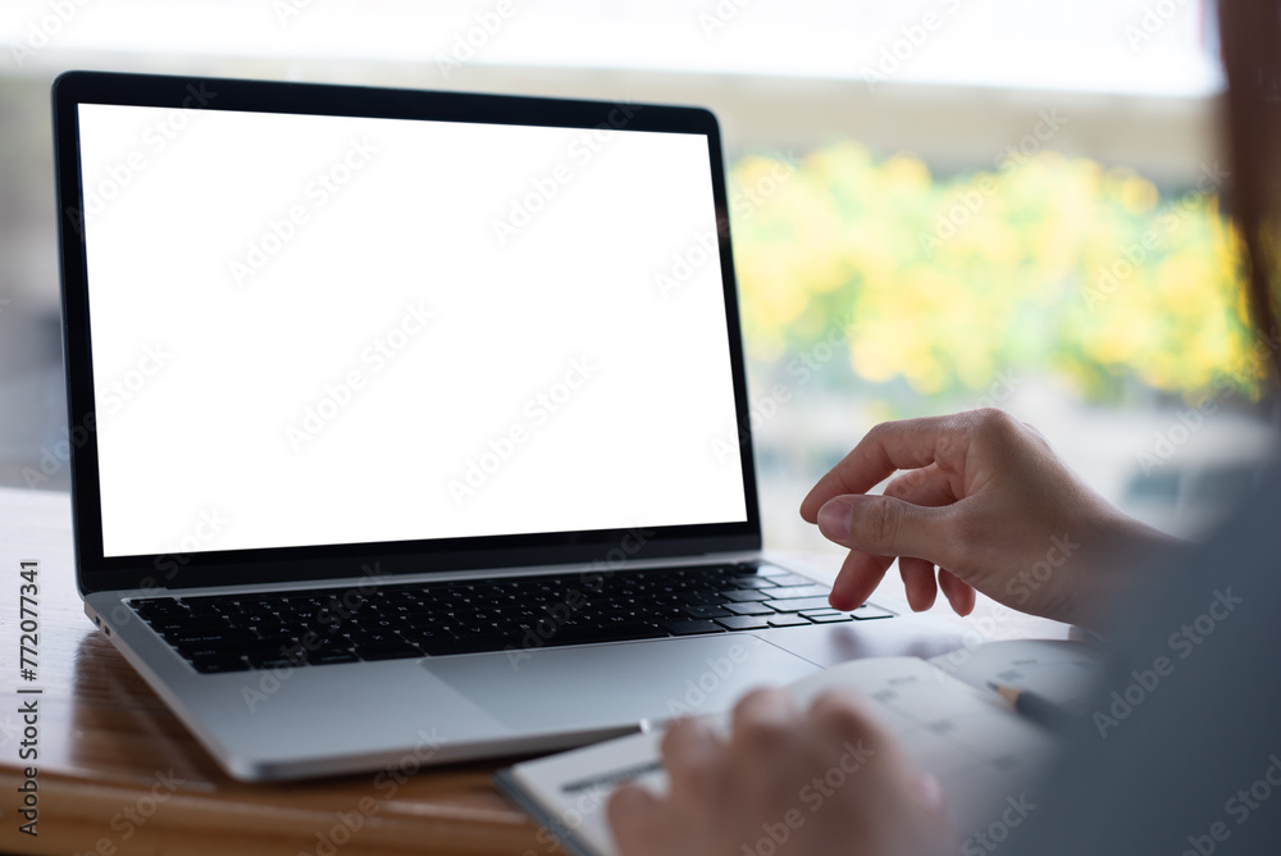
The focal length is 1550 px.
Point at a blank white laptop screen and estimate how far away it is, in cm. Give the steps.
Pixel: (402, 331)
Opposite edges: (90, 310), (725, 351)
Size in the image = sqrt((725 - 90)^2 + (351 - 310)^2) = 636 px
Real size: about 26.2 cm
Distance = focal length * real size / size in the image = 1550 * 26.2 / 636 = 63.9 cm
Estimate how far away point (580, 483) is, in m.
0.66
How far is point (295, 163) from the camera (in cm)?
63.1
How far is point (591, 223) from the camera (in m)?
0.68
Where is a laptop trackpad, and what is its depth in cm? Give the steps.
Pixel: (619, 679)
Opposite edges: (431, 672), (815, 668)
Size in the image = sqrt((815 - 431)^2 + (672 - 668)^2) = 384 px
Real size: about 12.8 cm
Distance = focal length * real size / size in the image = 1550 * 12.8 / 384 = 51.7 cm
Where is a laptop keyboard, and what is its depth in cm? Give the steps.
Pixel: (484, 614)
Opposite edges: (156, 629), (889, 614)
Size in the image = sqrt((889 - 156)^2 + (629 - 614)^2) = 733 px
Real size: about 27.0 cm
Distance = focal length * real size / size in the image = 1550 * 27.0 / 733 = 57.1 cm
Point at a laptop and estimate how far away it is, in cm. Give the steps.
Pixel: (418, 424)
Opposite edges: (59, 174), (924, 655)
Size in the image = sqrt((924 - 59)^2 + (655 - 174)^2) = 990 px
Real size: about 39.5 cm
Distance = focal length * real size / size in the image = 1550 * 39.5 / 990 = 61.8 cm
